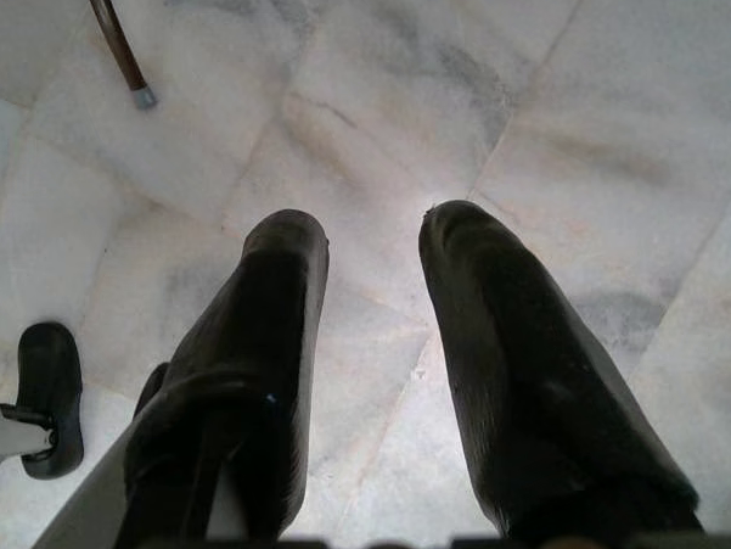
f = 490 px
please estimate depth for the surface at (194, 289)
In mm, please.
About 633 mm from the camera.
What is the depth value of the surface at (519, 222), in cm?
Looks like 66.9 cm.
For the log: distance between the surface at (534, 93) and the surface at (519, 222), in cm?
Roughly 17.5 cm in a straight line.
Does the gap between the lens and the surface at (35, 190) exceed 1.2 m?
no
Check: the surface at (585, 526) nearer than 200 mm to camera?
yes
